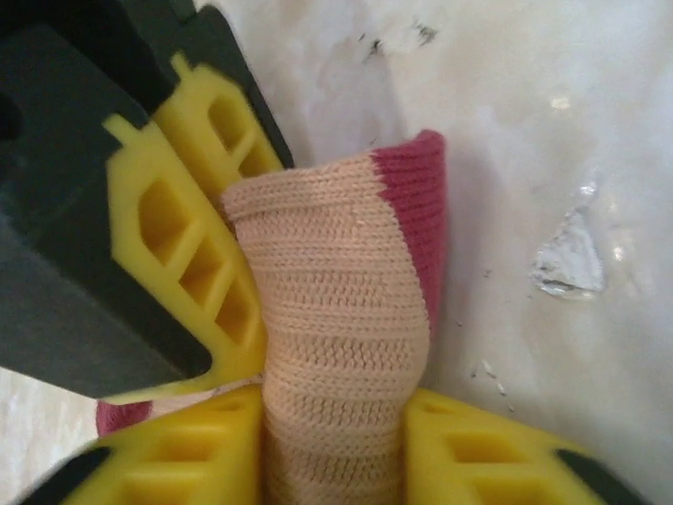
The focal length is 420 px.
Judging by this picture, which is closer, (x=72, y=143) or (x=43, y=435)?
(x=72, y=143)

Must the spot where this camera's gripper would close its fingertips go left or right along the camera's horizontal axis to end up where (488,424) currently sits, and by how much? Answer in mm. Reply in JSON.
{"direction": "right", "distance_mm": 27}

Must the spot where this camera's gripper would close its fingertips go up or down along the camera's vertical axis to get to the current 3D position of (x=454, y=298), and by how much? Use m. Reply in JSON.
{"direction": "up", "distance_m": 0.024}

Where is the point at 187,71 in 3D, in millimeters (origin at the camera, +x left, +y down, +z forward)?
(23, -30, 67)

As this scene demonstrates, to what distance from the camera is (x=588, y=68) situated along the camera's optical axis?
85mm

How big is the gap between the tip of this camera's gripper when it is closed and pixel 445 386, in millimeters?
27

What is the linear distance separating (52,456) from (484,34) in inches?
12.36

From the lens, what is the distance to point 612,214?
0.260ft

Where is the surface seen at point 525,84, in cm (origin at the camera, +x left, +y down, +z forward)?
(-4.4, -3.9, 9.3)

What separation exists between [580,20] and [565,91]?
1.5 cm

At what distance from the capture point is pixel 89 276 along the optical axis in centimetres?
4.8

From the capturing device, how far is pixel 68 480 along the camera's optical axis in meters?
0.056

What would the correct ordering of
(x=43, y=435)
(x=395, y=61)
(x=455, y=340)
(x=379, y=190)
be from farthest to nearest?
(x=43, y=435) > (x=395, y=61) > (x=455, y=340) > (x=379, y=190)

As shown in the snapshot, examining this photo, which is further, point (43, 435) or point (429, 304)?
point (43, 435)

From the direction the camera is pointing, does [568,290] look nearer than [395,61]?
Yes

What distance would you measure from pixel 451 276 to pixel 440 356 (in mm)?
19

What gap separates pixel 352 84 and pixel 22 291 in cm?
10.5

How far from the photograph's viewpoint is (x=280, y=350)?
0.251 feet

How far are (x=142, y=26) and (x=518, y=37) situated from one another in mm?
81

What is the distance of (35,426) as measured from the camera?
0.278m

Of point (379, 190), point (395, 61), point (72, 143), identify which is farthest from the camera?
point (395, 61)

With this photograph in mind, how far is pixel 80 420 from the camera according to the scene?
0.231m

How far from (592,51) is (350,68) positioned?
66 mm

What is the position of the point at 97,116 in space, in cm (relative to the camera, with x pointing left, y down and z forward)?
(2.9, -1.8, 5.1)

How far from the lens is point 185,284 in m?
0.070

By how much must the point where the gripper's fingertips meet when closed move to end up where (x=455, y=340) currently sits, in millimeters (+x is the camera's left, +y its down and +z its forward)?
(-29, -15, 2)

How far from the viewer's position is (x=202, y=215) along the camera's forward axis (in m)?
0.066
